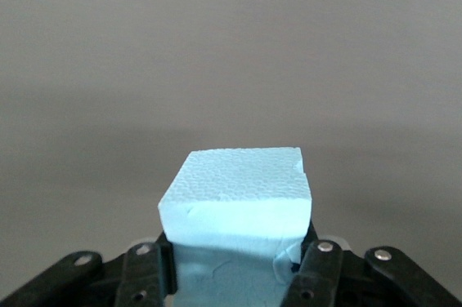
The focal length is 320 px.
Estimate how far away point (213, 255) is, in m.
0.123
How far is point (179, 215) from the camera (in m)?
0.120
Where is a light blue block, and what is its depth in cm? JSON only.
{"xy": [235, 206], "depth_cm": 11.8}
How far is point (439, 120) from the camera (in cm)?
35.3
